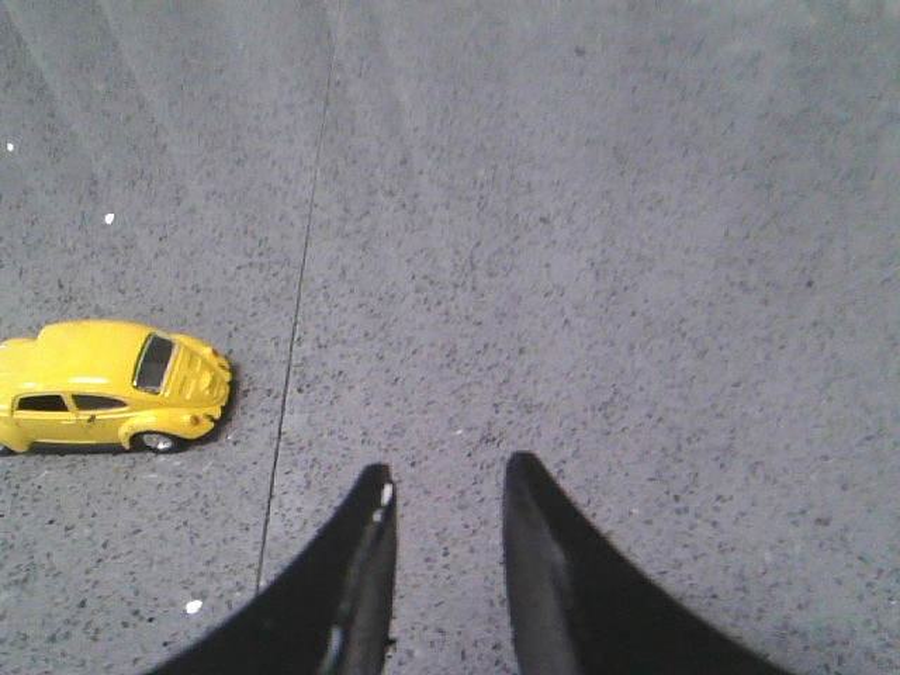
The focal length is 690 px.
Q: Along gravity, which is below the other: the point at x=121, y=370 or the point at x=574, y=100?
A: the point at x=574, y=100
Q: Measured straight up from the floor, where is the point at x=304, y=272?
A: 0 mm
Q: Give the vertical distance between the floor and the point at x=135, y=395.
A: 31 mm
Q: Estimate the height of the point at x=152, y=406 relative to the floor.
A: 24 mm
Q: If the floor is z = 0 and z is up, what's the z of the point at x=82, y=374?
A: 37 mm
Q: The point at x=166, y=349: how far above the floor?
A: 30 mm
